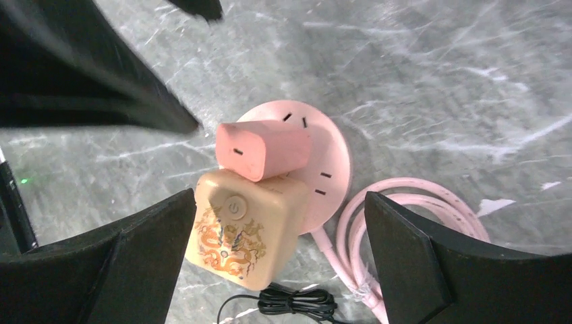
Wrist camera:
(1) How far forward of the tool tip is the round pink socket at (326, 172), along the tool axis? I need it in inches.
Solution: 1.8 in or so.
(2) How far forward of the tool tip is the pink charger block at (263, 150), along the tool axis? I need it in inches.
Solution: 0.9 in or so.
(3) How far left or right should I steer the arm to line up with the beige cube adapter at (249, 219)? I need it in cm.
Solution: 1.7 cm left to line up with the beige cube adapter at (249, 219).
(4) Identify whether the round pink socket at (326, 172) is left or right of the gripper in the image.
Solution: Pretty sure it's right.
